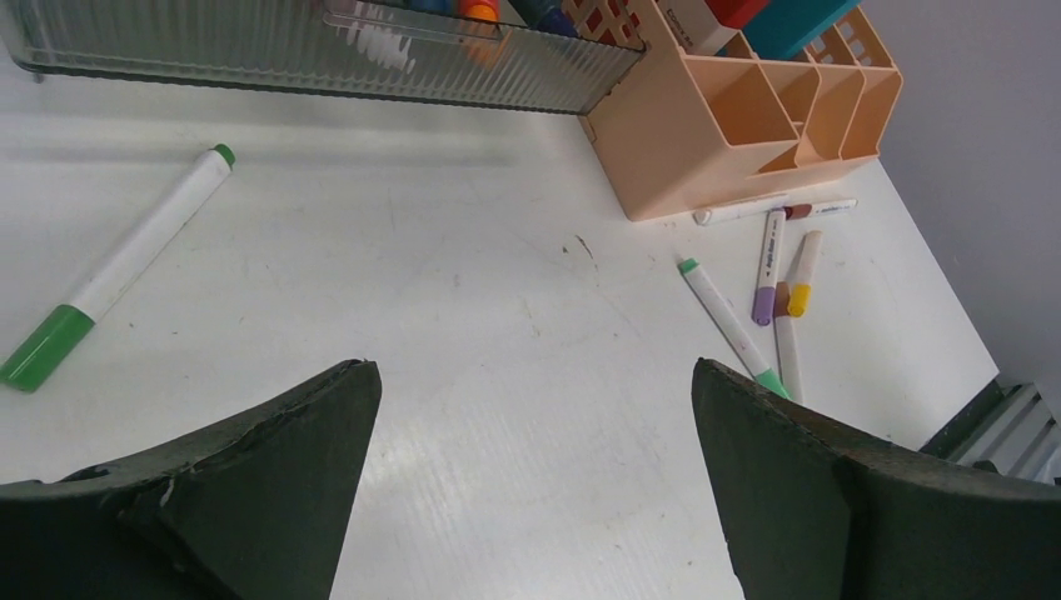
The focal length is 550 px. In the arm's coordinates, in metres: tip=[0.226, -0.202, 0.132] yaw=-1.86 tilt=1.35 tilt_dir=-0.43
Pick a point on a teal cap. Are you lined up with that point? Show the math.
Teal cap: pixel (31, 365)
Where the gripper would land if lowered straight down: (397, 445)
Gap right in the image ≈ -0.132 m
Gap up in the image ≈ 0.014 m
Image right, in the arm's axes = (cos(yaw), sin(yaw)) = (cos(-1.86), sin(-1.86)) = (-0.285, -0.958)
Image up, in the arm's axes = (-sin(yaw), cos(yaw)) = (0.958, -0.285)
Move = gap right * image right + gap up * image up = -0.132 * (-0.285, -0.958) + 0.014 * (0.958, -0.285) = (0.051, 0.122) m
New position = tip + move = (0.226, -0.202) + (0.051, 0.122) = (0.277, -0.080) m
Distance to move = sqrt(0.051^2 + 0.122^2) = 0.132 m
Lined up (within 0.02 m)? 0.132 >= 0.02, so no
